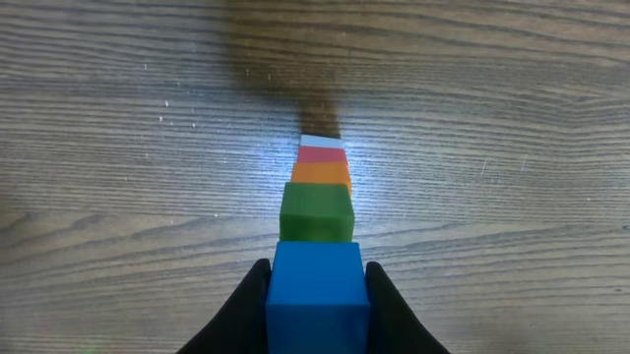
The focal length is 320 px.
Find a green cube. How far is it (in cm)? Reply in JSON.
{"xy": [316, 210], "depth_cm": 11.0}
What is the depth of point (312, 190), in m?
0.122
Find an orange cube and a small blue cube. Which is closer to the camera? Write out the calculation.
Orange cube: at (311, 172), depth ≈ 14.5 cm
Small blue cube: at (318, 303), depth ≈ 7.6 cm
Comparison: 7.6 < 14.5
Closer: small blue cube
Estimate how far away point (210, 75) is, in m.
0.191
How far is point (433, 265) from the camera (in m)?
0.246
